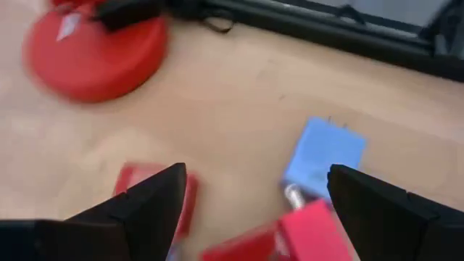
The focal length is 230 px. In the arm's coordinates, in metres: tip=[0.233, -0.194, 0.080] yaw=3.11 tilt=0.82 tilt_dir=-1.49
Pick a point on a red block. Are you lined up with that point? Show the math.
Red block: at (190, 200)
Where the gripper would land if lowered straight down: (259, 201)
Error right in the image ≈ -0.053 m
Error up in the image ≈ 0.000 m
Image right, in the arm's axes = (cos(yaw), sin(yaw)) = (cos(3.11), sin(3.11)) = (-1.000, 0.032)
Image up, in the arm's axes = (-sin(yaw), cos(yaw)) = (-0.032, -1.000)
Move = error right × image right + error up × image up = -0.053 × (-1.000, 0.032) + 0.000 × (-0.032, -1.000) = (0.053, -0.002) m
Target = tip + move = (0.233, -0.194) + (0.053, -0.002) = (0.286, -0.196) m
Distance to move = √(0.053² + (-0.002)²) = 0.053 m
Lined up (within 0.02 m)? 0.053 ≥ 0.02, so no
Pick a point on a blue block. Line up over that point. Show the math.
Blue block: at (322, 155)
Where the gripper would land if lowered straight down: (259, 201)
Error right in the image ≈ 0.047 m
Error up in the image ≈ 0.027 m
Image right, in the arm's axes = (cos(yaw), sin(yaw)) = (cos(3.11), sin(3.11)) = (-1.000, 0.032)
Image up, in the arm's axes = (-sin(yaw), cos(yaw)) = (-0.032, -1.000)
Move = error right × image right + error up × image up = 0.047 × (-1.000, 0.032) + 0.027 × (-0.032, -1.000) = (-0.048, -0.025) m
Target = tip + move = (0.233, -0.194) + (-0.048, -0.025) = (0.185, -0.219) m
Distance to move = √((-0.048)² + (-0.025)²) = 0.054 m
Lined up to begin with (within 0.02 m)? 0.054 ≥ 0.02, so no
